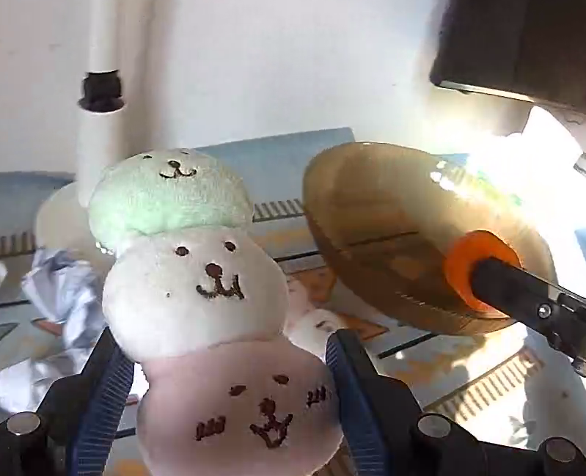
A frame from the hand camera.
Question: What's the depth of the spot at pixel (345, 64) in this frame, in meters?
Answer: It's roughly 0.534 m from the lens.

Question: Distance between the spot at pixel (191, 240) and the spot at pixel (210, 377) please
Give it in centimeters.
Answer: Around 3.8 cm, point to point.

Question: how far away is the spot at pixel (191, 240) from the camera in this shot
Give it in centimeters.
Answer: 11.7 cm or so.

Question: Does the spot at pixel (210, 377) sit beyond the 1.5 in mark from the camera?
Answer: Yes

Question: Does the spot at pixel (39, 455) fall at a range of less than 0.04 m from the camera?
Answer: No

